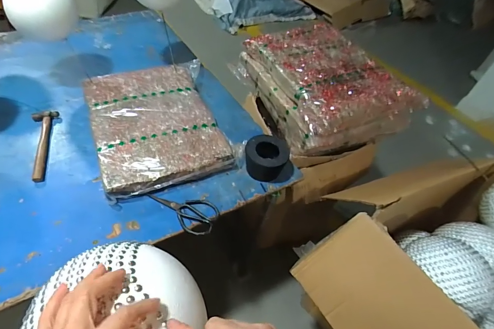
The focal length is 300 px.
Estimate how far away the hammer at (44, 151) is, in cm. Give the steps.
Opposite edges: (43, 111), (43, 181)
Actual size parallel to the image plane ≈ 19.8 cm
Size in pixels = 181 - 111 = 70 px
Distance from the camera = focal length * actual size / size in pixels = 300 * 19.8 / 70 = 84.9 cm
